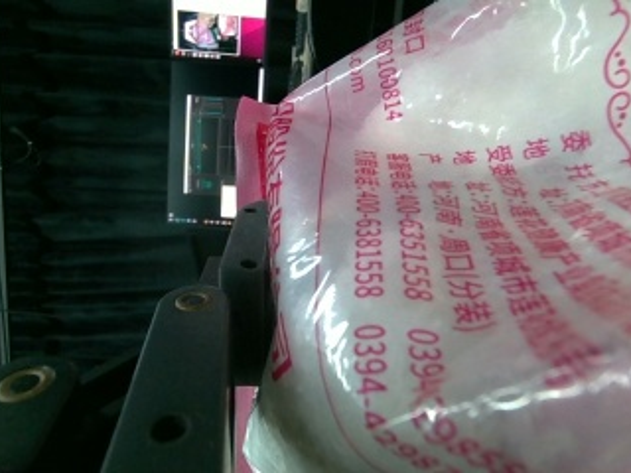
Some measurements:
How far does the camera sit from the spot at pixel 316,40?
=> The spot at pixel 316,40 sits about 117.1 cm away.
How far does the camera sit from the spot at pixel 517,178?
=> The spot at pixel 517,178 sits about 11.0 cm away.
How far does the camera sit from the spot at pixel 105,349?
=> The spot at pixel 105,349 sits about 201.0 cm away.
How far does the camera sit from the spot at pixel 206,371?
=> The spot at pixel 206,371 sits about 6.2 cm away.
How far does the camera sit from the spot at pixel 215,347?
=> The spot at pixel 215,347 sits about 6.7 cm away.
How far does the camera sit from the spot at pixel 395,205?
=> The spot at pixel 395,205 sits about 9.2 cm away.
